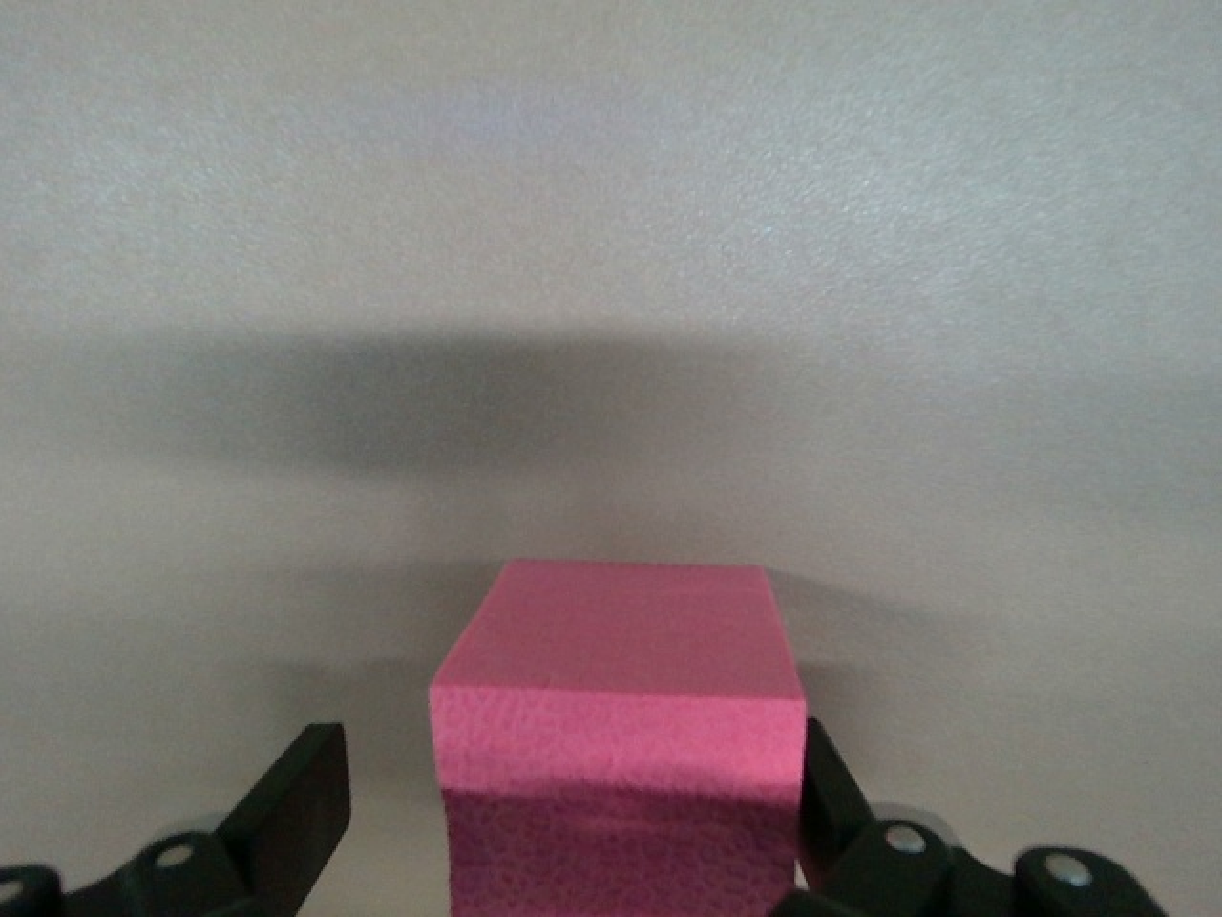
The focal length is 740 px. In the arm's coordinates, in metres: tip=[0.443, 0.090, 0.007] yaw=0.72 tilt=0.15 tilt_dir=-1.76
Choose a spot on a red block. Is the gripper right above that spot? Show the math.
Red block: at (617, 734)
Spot straight below the gripper: (567, 730)
Error right in the image ≈ 0.016 m
Error up in the image ≈ 0.027 m
Image right, in the arm's axes = (cos(yaw), sin(yaw)) = (cos(0.72), sin(0.72)) = (0.752, 0.659)
Image up, in the arm's axes = (-sin(yaw), cos(yaw)) = (-0.659, 0.752)
Move = error right * image right + error up * image up = 0.016 * (0.752, 0.659) + 0.027 * (-0.659, 0.752) = (-0.006, 0.031) m
New position = tip + move = (0.443, 0.090) + (-0.006, 0.031) = (0.437, 0.121) m
Distance to move = sqrt((-0.006)^2 + 0.031^2) = 0.032 m
Lined up (within 0.02 m)? 0.032 >= 0.02, so no
